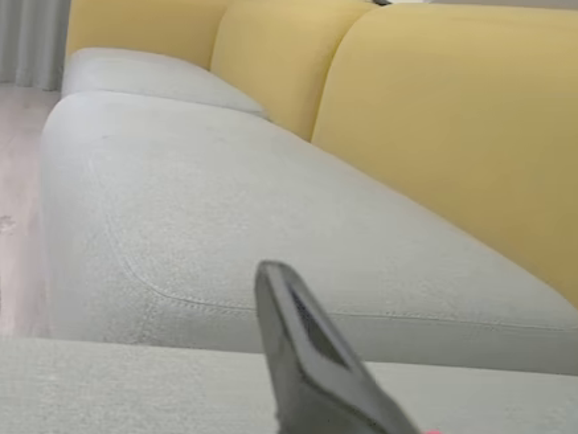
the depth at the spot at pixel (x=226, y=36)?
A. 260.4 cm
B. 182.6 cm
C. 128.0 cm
A
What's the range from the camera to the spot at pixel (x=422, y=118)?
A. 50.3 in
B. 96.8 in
A
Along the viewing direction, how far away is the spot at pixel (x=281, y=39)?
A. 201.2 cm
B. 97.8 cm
A
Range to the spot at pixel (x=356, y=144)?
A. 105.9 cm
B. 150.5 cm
B
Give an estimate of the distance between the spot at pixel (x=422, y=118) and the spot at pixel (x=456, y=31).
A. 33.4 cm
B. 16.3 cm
B
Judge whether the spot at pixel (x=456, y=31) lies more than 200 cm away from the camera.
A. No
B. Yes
A
